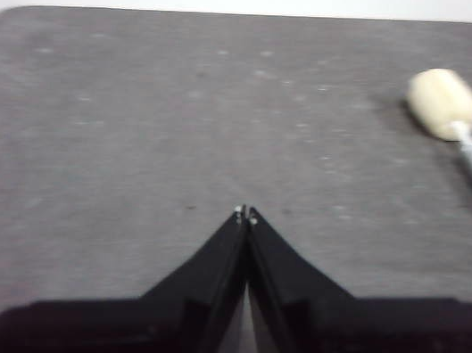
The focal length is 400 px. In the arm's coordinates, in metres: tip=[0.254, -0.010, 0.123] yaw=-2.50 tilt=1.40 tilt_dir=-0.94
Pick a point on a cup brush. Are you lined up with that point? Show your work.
Cup brush: at (467, 129)
Going straight down, the gripper lands: below the picture
Offset right in the picture: about 0.220 m
Offset up in the picture: about 0.240 m
Picture right, in the arm's axes = (cos(yaw), sin(yaw)) = (cos(-2.50), sin(-2.50)) = (-0.801, -0.598)
Picture up, in the arm's axes = (-sin(yaw), cos(yaw)) = (0.598, -0.801)
Move = offset right * picture right + offset up * picture up = 0.220 * (-0.801, -0.598) + 0.240 * (0.598, -0.801) = (-0.033, -0.324) m
New position = tip + move = (0.254, -0.010) + (-0.033, -0.324) = (0.221, -0.334) m
Distance to move = sqrt((-0.033)^2 + (-0.324)^2) = 0.326 m
Lined up (within 0.02 m)? 0.326 >= 0.02, so no
